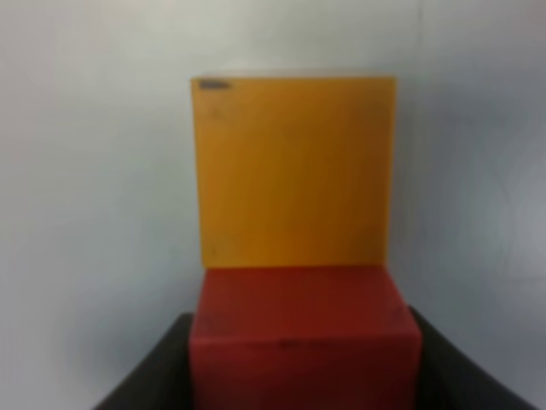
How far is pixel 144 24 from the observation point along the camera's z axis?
0.146 metres

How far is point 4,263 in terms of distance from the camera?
163 mm

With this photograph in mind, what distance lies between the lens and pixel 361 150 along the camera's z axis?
11.8 cm

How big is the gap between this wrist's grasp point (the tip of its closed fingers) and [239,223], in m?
0.028

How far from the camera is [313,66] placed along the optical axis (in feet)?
0.494

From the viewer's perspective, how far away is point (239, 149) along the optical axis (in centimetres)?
11.7

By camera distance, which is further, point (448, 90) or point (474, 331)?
point (448, 90)

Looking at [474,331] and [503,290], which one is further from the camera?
[503,290]

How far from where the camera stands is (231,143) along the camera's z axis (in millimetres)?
116

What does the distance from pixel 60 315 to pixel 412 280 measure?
114mm

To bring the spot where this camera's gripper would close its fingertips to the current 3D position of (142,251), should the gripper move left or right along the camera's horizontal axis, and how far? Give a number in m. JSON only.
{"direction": "left", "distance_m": 0.044}

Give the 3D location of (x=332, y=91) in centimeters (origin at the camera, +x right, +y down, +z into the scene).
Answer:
(1.2, -2.5, 11.3)

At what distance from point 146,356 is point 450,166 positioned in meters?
0.104

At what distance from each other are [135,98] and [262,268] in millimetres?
64

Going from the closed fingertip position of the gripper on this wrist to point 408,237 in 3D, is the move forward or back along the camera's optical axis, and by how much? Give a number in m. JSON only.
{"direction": "forward", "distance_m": 0.046}

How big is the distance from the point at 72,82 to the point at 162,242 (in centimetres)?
5.3

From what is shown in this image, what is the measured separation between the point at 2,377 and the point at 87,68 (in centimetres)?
10.6

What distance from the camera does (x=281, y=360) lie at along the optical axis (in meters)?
0.109

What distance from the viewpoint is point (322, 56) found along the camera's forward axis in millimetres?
150

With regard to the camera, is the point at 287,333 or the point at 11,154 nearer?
the point at 287,333

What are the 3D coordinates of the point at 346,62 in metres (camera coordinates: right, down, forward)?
(0.021, -0.041, 0.151)

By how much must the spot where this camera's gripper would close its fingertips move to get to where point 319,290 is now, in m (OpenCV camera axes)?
(0.008, -0.010, 0.000)

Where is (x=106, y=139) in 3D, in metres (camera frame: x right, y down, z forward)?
(-0.050, -0.020, 0.154)

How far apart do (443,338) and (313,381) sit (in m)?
0.031

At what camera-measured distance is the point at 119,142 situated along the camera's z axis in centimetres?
15.5

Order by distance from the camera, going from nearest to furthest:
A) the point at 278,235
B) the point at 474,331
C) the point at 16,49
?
the point at 474,331 → the point at 278,235 → the point at 16,49

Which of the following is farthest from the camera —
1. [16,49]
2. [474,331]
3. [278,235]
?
[16,49]
